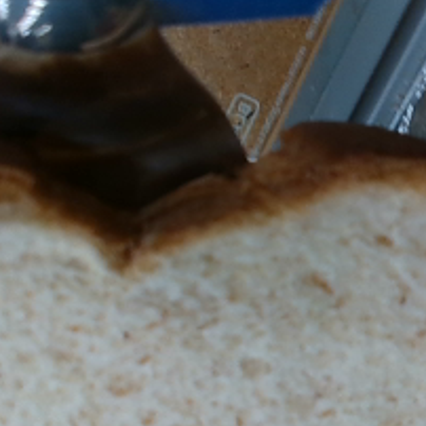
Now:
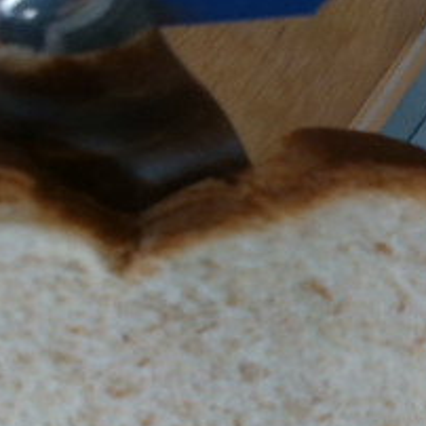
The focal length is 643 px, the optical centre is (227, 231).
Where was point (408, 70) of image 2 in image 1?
out of view
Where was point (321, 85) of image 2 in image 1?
out of view
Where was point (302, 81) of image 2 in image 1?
out of view
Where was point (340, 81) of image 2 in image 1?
out of view
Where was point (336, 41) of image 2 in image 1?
out of view
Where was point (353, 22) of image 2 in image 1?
out of view
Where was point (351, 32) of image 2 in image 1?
out of view
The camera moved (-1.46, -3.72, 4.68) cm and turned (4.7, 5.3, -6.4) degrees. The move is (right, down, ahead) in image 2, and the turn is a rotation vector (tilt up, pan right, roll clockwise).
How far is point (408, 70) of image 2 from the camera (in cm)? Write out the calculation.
Match in image 1: out of view, so can't triangulate
Depth by eye ≈ 20.0 cm
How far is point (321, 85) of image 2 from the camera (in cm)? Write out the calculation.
Match in image 1: out of view, so can't triangulate
Depth by eye ≈ 26.1 cm
